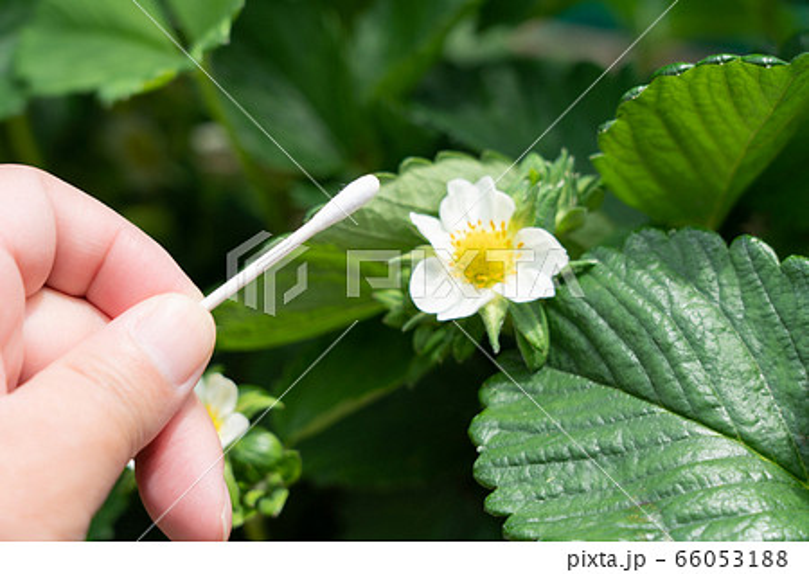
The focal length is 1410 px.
please estimate depth for the cotton swab at [299, 236]
The cotton swab at [299, 236] sits about 10.6 in away.
please estimate depth for the white flower at [480, 254]
The white flower at [480, 254] sits about 11.1 in away.
The cotton swab at [299, 236] is how far from the white flower at [480, 254]?
roughly 1.5 in
How much jaw opening does the white flower at [480, 254] require?
About 1.2 in across.
